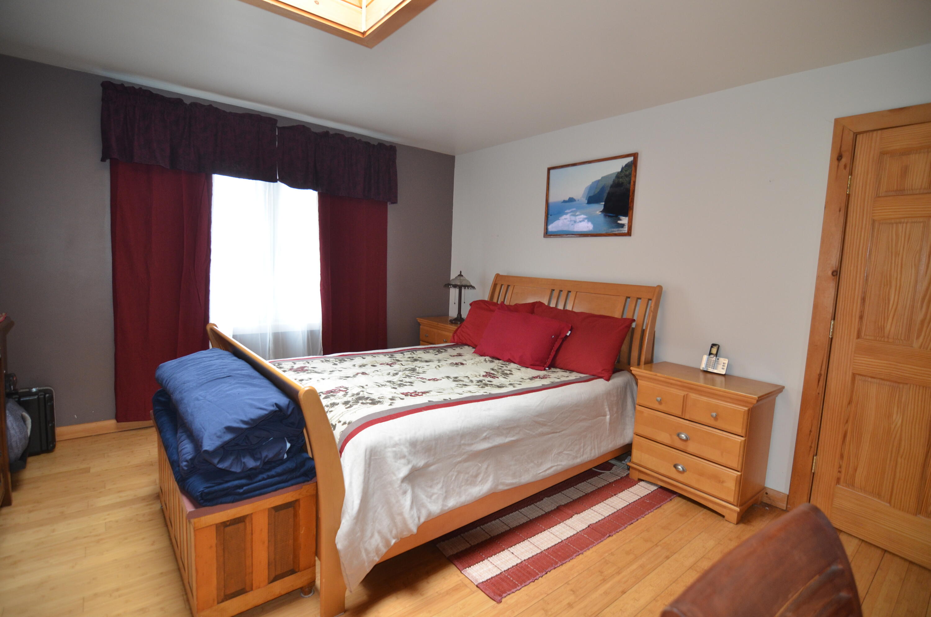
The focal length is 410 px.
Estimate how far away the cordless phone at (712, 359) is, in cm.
254.0
